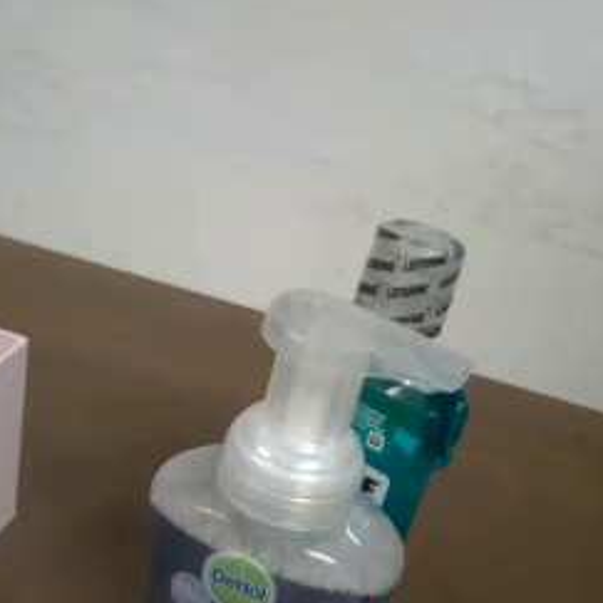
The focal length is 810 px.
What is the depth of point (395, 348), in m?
0.254
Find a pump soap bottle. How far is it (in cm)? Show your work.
Pixel: (276, 554)
Endpoints: (153, 481), (399, 574)
Apparent size = sqrt((399 - 153)**2 + (574 - 481)**2) = 263 px
Actual size ~ 8.1 cm
Depth = focal length * actual size / apparent size = 810 * 8.1 / 263 = 24.9 cm
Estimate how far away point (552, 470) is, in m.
0.520
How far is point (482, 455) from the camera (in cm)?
51.6
